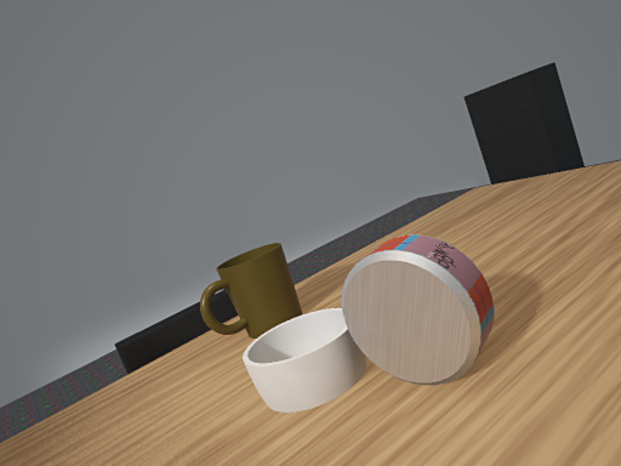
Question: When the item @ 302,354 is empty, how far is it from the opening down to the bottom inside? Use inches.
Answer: 1.2 in.

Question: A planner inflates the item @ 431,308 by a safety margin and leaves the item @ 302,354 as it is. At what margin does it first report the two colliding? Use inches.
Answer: 0.3 in.

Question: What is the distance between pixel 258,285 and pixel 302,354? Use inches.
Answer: 6.8 in.

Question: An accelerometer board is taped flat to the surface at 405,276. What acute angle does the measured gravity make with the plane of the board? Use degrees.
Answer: 0 deg.

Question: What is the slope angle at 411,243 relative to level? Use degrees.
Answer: 17 deg.

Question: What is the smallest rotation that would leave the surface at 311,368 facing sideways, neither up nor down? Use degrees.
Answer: 2 deg.

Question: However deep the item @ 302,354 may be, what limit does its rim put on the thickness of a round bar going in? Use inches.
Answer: 3.0 in.

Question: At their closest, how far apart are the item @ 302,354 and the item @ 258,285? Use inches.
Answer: 3.6 in.

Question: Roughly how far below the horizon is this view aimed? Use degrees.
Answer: 8 deg.

